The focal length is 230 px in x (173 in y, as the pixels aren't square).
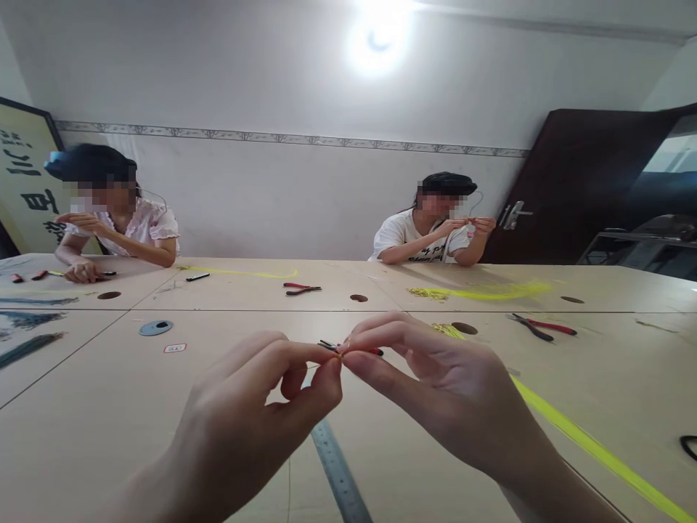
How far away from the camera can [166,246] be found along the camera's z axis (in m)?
0.76

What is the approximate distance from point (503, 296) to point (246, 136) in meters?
2.01

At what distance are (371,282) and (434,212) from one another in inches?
22.13

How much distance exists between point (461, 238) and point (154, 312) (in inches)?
53.09

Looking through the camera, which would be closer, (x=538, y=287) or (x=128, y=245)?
(x=128, y=245)

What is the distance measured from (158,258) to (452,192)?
1.27 metres

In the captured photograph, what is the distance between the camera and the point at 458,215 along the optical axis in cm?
118.6

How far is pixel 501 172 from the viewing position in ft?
7.47

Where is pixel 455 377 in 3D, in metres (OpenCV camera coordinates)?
(0.052, 0.078, 0.131)

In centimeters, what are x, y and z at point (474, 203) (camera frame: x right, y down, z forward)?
(54.5, -34.2, 119.2)

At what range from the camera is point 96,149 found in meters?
0.56

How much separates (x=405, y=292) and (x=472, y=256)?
1.700 ft

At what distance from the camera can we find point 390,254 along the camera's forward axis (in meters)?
1.11

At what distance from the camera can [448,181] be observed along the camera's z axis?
43.45 inches

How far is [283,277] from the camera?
2.636 feet

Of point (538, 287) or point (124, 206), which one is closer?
point (124, 206)

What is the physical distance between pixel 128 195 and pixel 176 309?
0.59 metres

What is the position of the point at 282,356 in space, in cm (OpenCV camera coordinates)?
(-3.3, 6.2, 10.9)

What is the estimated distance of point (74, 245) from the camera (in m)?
0.72

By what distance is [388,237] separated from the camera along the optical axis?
47.08 inches
